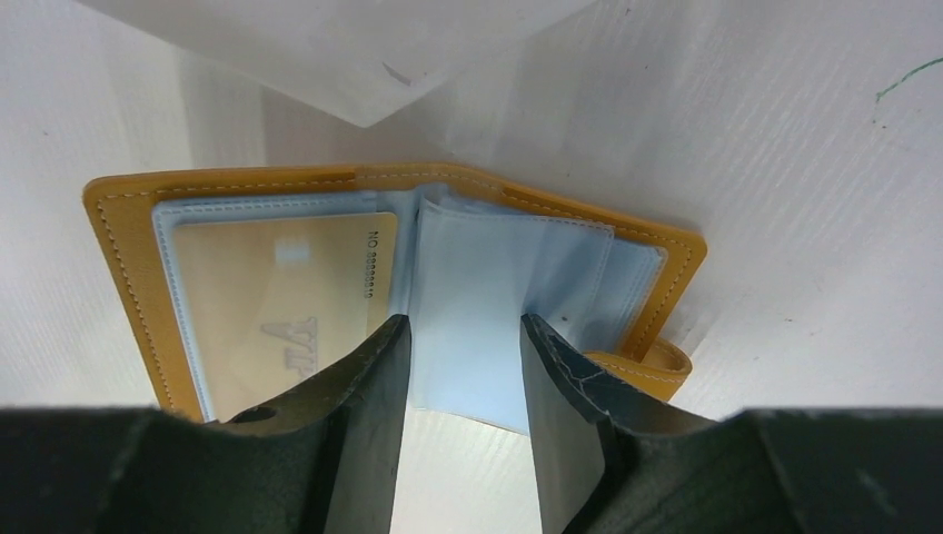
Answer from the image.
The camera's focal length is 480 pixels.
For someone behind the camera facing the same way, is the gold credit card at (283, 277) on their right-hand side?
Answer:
No.
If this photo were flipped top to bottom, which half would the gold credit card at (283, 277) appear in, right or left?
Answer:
Left.
